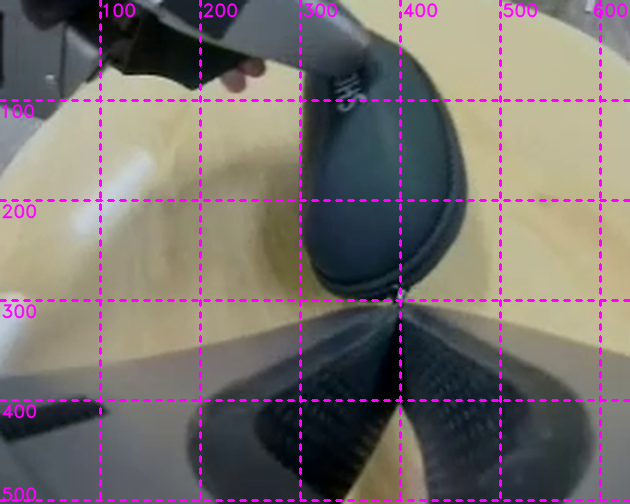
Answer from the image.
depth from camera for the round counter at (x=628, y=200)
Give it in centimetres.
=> ~13.4 centimeters.
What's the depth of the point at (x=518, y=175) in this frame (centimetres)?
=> ~16.5 centimeters.
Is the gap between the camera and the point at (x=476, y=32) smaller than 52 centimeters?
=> Yes.
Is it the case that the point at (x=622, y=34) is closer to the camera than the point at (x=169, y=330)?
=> No.
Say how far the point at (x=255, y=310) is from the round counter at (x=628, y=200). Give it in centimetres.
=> ~20.8 centimeters.
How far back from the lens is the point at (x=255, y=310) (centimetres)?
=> ~17.2 centimeters.
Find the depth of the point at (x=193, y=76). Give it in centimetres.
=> ~14.2 centimeters.
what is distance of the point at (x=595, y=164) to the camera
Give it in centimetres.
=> ~15.1 centimeters.
